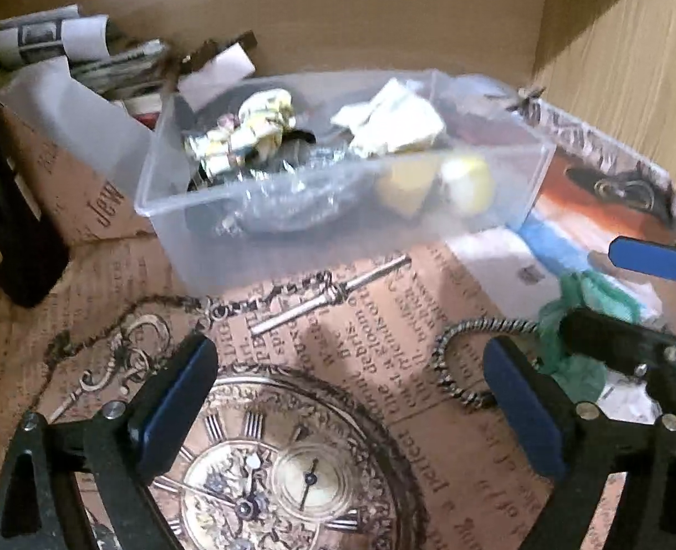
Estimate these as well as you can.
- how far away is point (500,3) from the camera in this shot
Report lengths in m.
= 0.316
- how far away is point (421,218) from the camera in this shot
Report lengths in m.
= 0.201
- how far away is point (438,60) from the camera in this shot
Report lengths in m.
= 0.374
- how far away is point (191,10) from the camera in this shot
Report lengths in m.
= 0.254
